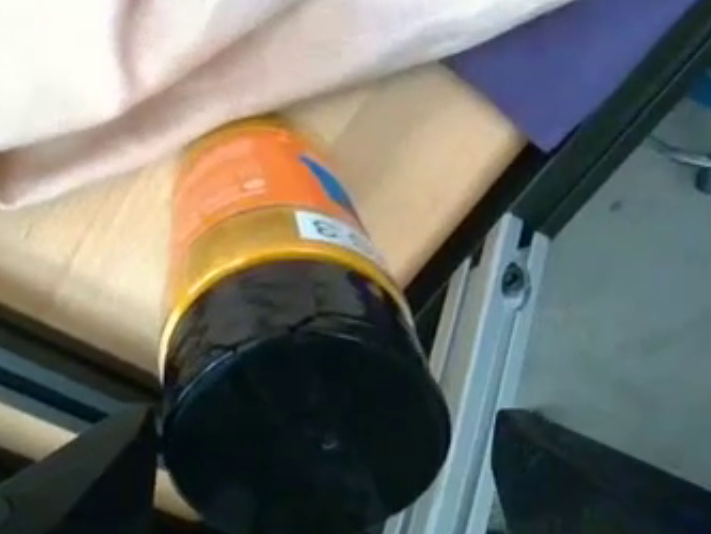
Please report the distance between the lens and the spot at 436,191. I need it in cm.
Approximately 21.1cm.

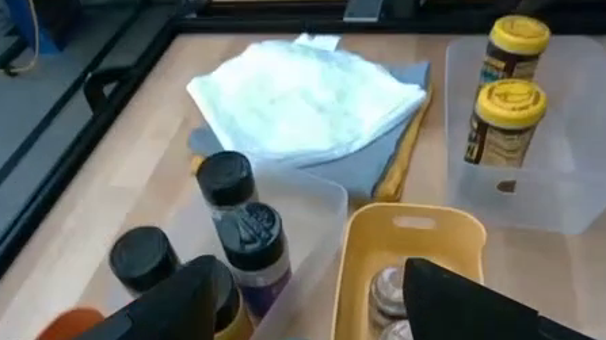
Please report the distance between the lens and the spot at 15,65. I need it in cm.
Approximately 248.2cm.

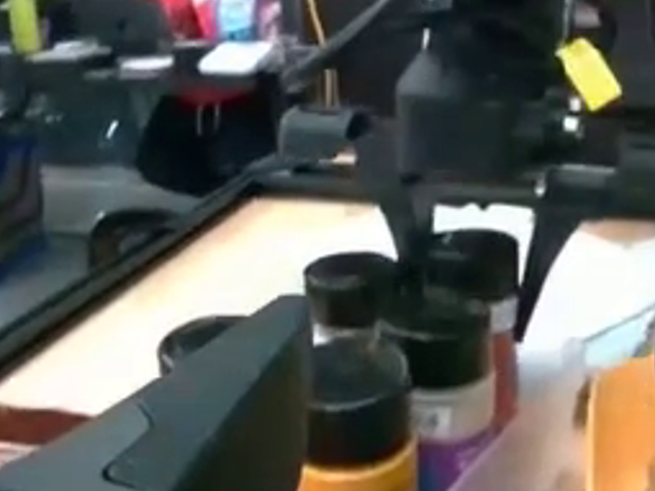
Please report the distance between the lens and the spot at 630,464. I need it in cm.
Approximately 37.6cm.

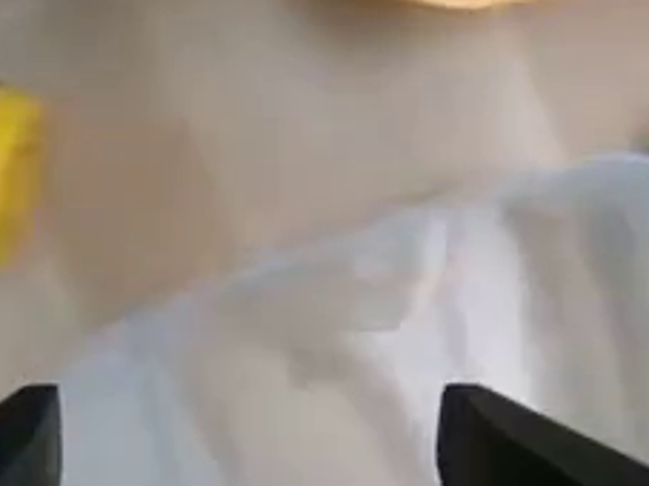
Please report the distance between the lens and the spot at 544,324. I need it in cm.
Approximately 27.6cm.

